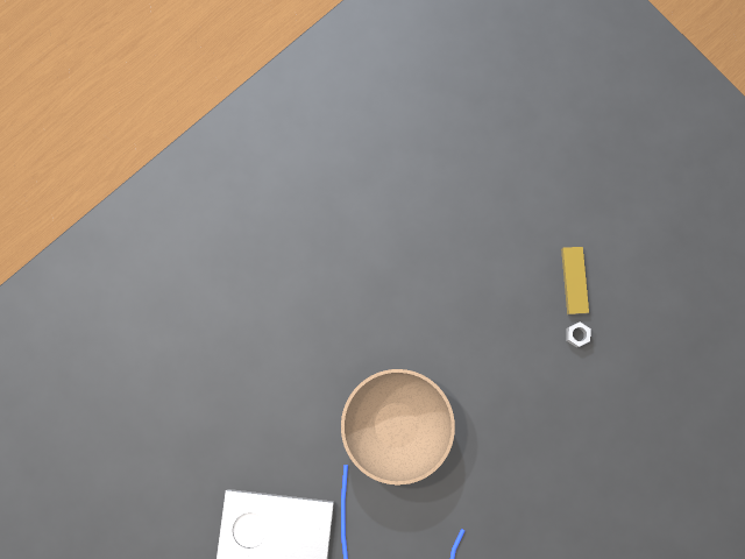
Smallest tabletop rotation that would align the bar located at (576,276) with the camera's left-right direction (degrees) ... 87
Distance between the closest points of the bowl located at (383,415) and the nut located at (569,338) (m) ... 0.166
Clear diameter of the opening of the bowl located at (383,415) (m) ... 0.120
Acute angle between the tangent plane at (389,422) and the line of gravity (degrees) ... 90
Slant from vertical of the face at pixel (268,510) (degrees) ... 89
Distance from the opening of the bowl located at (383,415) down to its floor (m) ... 0.046
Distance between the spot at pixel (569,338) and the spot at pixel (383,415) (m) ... 0.239
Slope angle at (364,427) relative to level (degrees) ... 35
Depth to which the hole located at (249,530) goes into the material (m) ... 0.004
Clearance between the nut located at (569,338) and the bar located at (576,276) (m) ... 0.011
